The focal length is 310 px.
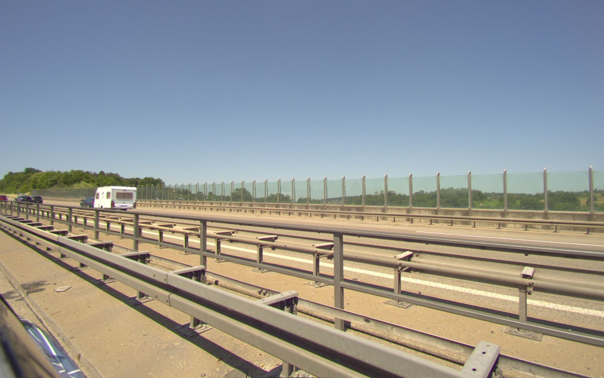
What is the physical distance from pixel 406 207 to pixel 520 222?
737 centimetres

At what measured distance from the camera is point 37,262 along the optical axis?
20.9ft

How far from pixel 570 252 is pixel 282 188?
2515 centimetres

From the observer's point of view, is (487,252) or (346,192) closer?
(487,252)

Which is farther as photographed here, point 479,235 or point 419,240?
point 479,235

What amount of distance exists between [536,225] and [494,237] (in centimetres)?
524

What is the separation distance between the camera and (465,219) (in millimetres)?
19822

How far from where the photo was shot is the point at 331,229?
17.6 m

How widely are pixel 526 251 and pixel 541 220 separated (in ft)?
32.1

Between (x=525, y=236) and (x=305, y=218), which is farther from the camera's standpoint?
(x=305, y=218)

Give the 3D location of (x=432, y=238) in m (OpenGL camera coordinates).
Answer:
(5.86, -2.12, -13.64)

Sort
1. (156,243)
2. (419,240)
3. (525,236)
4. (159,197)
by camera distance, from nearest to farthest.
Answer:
(156,243), (419,240), (525,236), (159,197)

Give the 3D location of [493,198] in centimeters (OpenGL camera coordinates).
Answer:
(1248, -66, -1996)

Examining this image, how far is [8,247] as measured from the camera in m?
8.35

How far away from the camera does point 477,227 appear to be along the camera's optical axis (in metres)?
19.5

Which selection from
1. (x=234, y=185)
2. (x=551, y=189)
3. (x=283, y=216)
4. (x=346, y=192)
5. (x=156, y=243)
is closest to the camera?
(x=156, y=243)

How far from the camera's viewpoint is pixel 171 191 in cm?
4861

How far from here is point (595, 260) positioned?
8.51m

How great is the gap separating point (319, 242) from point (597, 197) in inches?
642

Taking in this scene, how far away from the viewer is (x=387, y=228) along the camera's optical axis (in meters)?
19.4

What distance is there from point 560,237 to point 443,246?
30.5ft

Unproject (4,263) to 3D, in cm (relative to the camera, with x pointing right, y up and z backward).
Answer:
(-590, -149, -632)

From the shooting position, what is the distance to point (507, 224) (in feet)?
63.3
